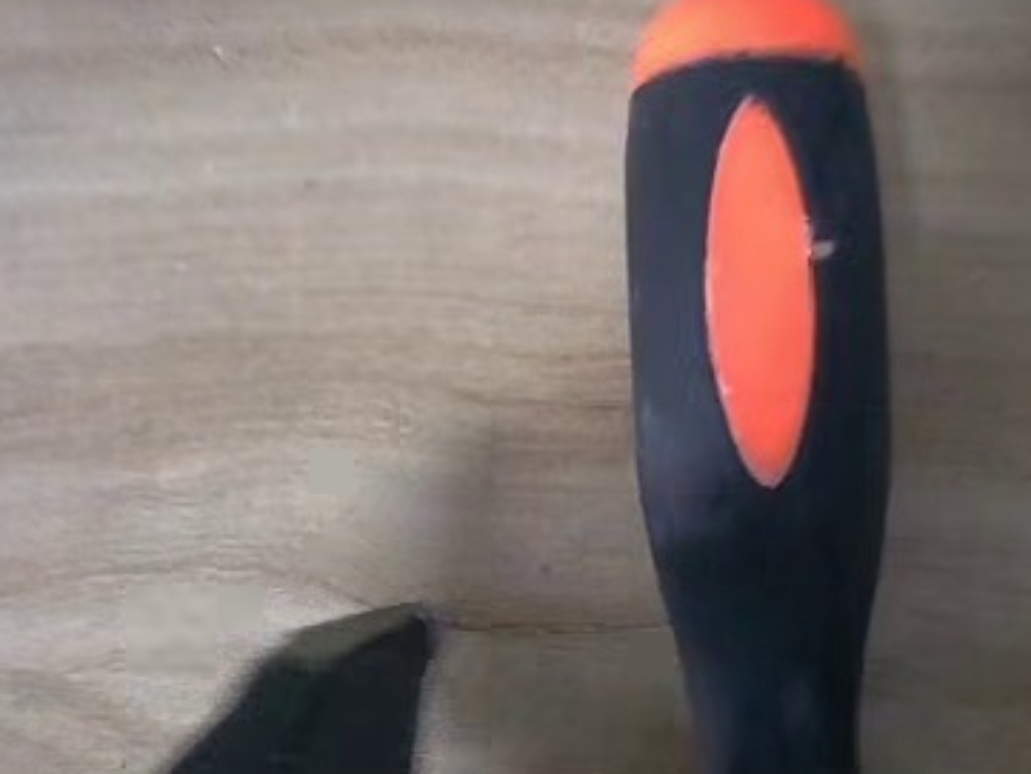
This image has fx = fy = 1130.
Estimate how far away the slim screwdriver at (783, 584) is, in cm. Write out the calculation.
Actual span ≈ 2.1 cm
Edge pixels: (662, 588), (876, 581)
Apparent span = √((876 − 662)² + (588 − 581)²) = 214 px
Distance from the camera = focal length × actual span ÷ apparent span = 1130 × 2.1 ÷ 214 = 11.1 cm
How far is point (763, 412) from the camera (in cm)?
10.7
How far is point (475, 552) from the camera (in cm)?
12.4
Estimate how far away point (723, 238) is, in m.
0.11
